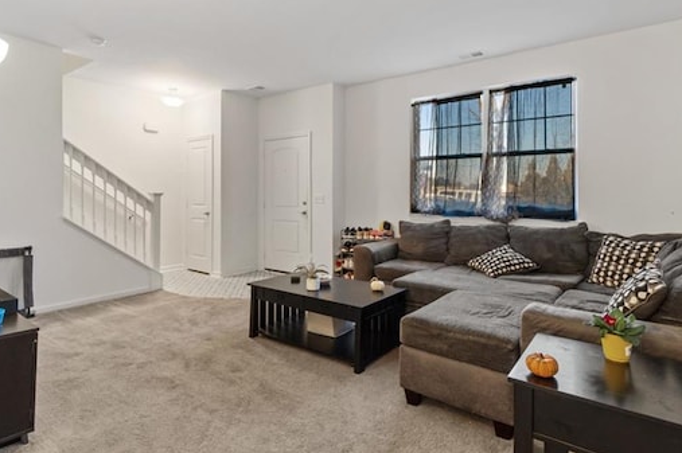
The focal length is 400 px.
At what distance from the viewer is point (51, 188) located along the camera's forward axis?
3903 millimetres

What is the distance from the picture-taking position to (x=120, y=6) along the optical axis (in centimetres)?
293

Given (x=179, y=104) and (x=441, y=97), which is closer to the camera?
(x=441, y=97)

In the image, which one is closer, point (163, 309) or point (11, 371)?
point (11, 371)

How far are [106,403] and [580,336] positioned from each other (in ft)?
7.87

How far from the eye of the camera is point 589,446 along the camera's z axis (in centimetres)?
119

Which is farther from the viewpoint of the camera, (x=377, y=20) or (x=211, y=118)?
(x=211, y=118)

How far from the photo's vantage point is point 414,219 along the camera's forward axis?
472cm

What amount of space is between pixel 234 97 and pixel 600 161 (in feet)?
14.7

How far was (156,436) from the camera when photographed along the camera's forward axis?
1.97 meters

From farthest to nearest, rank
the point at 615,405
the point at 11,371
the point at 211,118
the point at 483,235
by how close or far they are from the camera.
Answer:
the point at 211,118, the point at 483,235, the point at 11,371, the point at 615,405

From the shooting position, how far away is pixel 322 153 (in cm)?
528

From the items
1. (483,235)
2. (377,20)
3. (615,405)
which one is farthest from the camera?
(483,235)

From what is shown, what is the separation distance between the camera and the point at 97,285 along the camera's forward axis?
4.26 metres

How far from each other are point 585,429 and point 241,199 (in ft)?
16.6

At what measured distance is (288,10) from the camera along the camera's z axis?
301cm

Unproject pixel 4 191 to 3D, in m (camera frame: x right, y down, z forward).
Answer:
(-3.04, -0.32, 3.60)

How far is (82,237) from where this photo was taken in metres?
4.12

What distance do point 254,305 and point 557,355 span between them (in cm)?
232

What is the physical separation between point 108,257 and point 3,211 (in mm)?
1020

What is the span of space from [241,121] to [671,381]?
5.38 m

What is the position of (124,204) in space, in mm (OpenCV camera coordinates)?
(-2700, -278, 4976)

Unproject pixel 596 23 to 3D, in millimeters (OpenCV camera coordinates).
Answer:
(2126, -1694, 3242)
